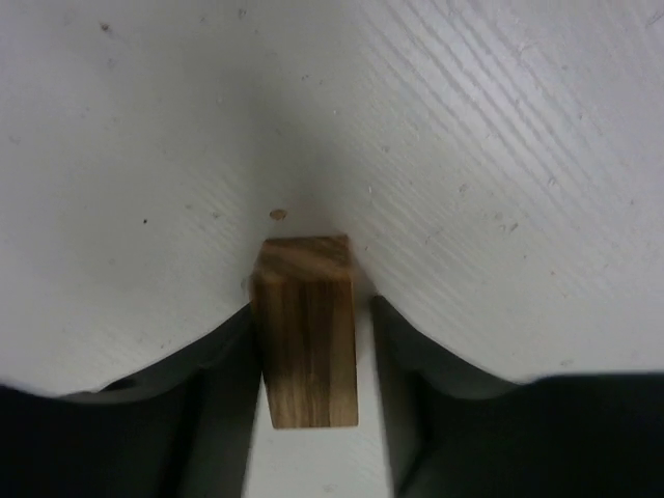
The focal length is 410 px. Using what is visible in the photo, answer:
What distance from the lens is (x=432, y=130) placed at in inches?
4.87

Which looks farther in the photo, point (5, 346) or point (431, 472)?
point (5, 346)

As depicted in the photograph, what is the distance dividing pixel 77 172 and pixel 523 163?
5.58 inches

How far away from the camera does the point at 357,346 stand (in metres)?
0.160

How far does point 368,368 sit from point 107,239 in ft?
0.356

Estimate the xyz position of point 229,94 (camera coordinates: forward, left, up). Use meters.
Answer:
(0.119, 0.030, 0.046)

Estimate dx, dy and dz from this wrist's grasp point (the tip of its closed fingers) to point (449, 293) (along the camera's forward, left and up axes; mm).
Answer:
(1, -47, 4)

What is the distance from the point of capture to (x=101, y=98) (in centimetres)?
12.0

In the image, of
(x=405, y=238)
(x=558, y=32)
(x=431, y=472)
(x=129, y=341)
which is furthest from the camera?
(x=129, y=341)

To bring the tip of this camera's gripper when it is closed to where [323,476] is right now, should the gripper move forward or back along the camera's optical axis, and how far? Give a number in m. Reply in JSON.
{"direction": "forward", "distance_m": 0.047}

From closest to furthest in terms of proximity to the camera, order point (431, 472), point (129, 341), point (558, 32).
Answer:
point (431, 472) → point (558, 32) → point (129, 341)

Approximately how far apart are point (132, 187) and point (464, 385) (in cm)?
11.6

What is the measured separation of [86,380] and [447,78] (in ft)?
0.585

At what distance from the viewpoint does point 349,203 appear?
0.134 m

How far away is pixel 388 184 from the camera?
0.431ft

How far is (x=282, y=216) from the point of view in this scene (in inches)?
5.37

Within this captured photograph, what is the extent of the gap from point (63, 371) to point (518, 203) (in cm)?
18.7

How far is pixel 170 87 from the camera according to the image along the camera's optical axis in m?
0.118

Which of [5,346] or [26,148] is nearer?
[26,148]

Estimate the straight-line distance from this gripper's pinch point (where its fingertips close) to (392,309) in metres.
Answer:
0.033

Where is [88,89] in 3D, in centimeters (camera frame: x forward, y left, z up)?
(11.9, 7.2, 4.7)

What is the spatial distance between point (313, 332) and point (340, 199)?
0.142ft

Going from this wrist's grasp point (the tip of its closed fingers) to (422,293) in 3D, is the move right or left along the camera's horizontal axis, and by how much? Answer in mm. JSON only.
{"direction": "right", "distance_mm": 38}

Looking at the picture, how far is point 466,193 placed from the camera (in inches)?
5.22

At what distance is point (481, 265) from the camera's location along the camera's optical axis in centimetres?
14.4

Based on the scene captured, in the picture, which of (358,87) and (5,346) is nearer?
(358,87)

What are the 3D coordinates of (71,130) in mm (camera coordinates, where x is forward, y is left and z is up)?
(124, 80, 37)
